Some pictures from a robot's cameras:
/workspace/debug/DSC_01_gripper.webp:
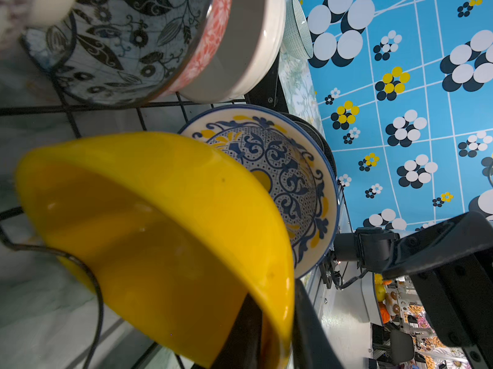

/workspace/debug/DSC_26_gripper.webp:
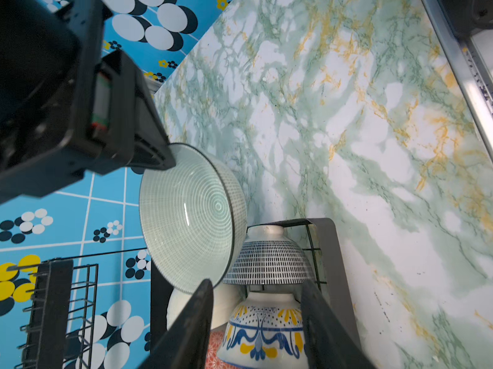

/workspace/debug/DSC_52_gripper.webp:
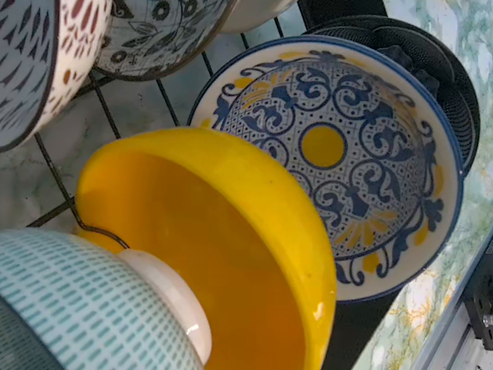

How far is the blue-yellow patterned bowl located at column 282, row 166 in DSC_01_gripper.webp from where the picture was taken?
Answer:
I'd estimate 169 millimetres.
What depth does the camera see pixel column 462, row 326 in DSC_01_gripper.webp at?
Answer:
About 131 millimetres from the camera.
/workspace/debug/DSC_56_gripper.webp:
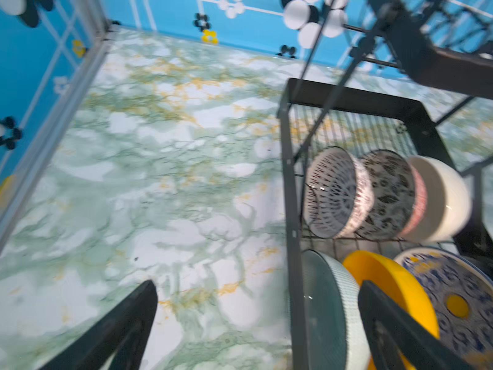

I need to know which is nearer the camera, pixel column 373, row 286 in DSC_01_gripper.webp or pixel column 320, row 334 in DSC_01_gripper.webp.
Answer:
Pixel column 320, row 334 in DSC_01_gripper.webp, it seems.
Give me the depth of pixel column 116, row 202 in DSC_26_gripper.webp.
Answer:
About 633 millimetres.
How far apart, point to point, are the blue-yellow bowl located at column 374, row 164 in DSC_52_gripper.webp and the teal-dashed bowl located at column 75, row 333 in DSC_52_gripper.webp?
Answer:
That's roughly 187 millimetres.
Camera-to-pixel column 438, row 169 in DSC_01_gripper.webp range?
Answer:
Somewhere near 571 millimetres.
